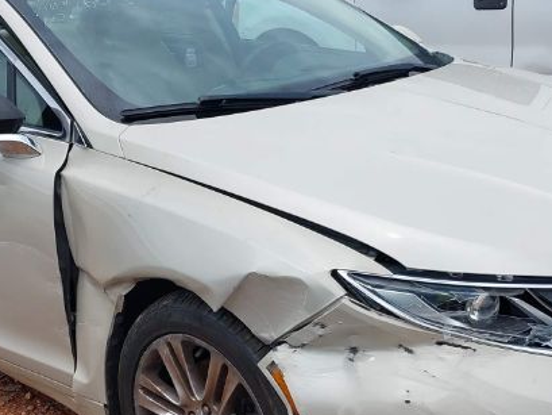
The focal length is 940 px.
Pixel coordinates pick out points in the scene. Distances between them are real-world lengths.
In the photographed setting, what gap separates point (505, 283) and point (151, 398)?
1.14 m

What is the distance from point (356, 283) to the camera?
2.19m

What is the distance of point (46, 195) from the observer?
2858mm

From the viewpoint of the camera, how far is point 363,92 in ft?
10.6

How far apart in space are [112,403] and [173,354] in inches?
15.7

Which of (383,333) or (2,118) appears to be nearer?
(383,333)

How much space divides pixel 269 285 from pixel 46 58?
123cm

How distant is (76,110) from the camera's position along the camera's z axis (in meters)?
2.89

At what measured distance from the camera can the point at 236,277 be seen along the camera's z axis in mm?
2325

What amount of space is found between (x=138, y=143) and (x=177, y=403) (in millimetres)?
756

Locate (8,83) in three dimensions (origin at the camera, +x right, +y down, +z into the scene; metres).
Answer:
(-0.89, -0.41, 3.13)

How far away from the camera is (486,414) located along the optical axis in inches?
81.1

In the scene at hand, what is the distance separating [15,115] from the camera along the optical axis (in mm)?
2882

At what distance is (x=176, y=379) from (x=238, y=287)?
0.45 meters

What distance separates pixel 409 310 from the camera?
2.16m

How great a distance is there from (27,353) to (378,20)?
2.09 m

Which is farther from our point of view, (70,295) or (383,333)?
(70,295)

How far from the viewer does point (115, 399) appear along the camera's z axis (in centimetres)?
288

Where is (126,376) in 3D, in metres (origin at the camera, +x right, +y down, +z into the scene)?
(-0.45, 0.50, 2.77)

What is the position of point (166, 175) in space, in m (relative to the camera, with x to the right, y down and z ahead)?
(-0.31, -0.09, 2.63)

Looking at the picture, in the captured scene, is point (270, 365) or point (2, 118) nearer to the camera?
point (270, 365)
